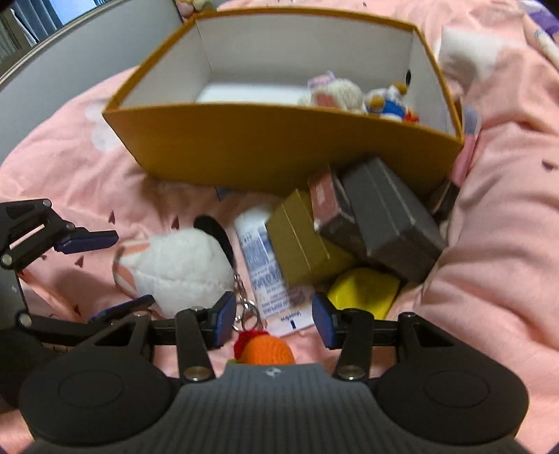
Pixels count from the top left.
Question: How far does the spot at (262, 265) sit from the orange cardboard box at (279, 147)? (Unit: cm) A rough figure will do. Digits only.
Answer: 10

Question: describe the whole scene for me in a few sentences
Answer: a black gripper is reaching over a pile of small items on a crumpled pink cloth with a dark print. the pile has a few small boxes, a white and blue packet, a rounded pale plush-like item and a small orange thing near the gripper. behind it sits an open box with a white inside and a couple of small toys in it.

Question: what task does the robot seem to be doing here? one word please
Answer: sorting

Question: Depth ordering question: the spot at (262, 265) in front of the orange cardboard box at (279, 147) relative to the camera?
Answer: no

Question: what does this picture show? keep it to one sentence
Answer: a black robot gripper over an assortment of small boxes, packets and soft toys on pink fabric, with an open box behind them.

